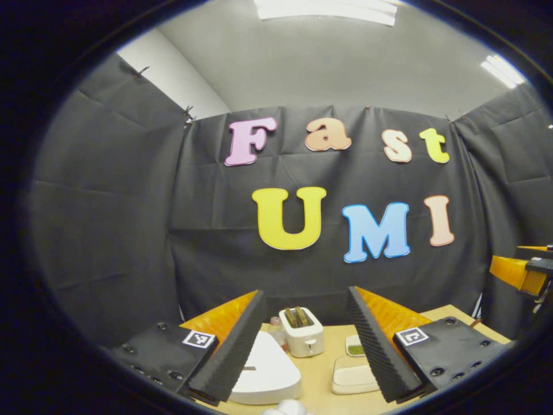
Question: Would you say the surface at (297, 280) or the surface at (180, 207) is farther from the camera?
Answer: That's the surface at (180, 207).

Question: Would you say the surface at (371, 286) or the surface at (295, 75) is farther from the camera?
Answer: That's the surface at (295, 75).

Question: Would you say the surface at (335, 204) or the surface at (194, 162) is farther from the camera?
Answer: That's the surface at (194, 162).

